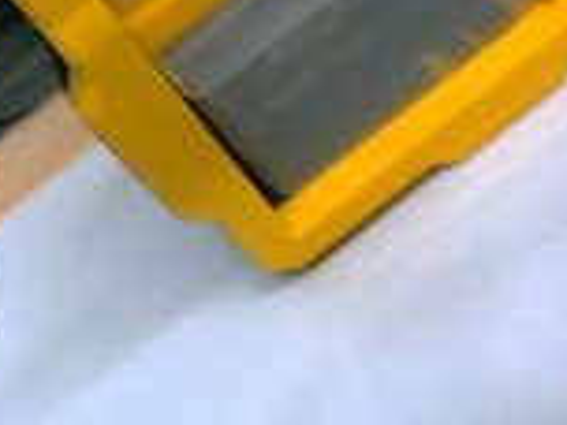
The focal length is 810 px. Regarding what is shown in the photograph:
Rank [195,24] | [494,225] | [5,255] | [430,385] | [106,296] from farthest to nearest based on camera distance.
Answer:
[5,255]
[106,296]
[494,225]
[430,385]
[195,24]

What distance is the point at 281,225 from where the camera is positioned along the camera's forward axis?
27.2 cm

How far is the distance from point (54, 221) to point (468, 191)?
7.74 inches

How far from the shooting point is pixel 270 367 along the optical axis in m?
0.279

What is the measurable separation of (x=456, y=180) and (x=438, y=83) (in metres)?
0.035

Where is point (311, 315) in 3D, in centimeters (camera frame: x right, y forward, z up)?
(0.9, 28.3, -3.5)

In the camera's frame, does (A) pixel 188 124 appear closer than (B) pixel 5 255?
Yes

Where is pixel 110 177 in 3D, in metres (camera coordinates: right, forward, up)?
(-0.081, 0.377, 0.017)

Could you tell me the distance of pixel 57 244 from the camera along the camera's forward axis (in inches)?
14.45

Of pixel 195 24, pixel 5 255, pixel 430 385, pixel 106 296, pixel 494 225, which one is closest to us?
pixel 195 24

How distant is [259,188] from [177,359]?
0.238 feet

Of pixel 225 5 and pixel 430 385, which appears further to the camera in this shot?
pixel 430 385

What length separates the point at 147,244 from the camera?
34.0cm

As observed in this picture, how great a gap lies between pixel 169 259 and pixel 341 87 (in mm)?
110

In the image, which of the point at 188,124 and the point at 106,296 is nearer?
the point at 188,124

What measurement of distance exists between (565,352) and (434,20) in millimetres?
110

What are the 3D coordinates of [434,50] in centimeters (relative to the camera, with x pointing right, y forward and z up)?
(5.1, 27.1, 5.5)

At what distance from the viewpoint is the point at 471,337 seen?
0.826 ft

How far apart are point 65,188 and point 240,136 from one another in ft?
0.531

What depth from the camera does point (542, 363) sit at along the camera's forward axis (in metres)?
0.238

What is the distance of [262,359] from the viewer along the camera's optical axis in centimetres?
28.2

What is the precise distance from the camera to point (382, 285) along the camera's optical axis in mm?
277

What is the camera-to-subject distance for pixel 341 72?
0.849 feet
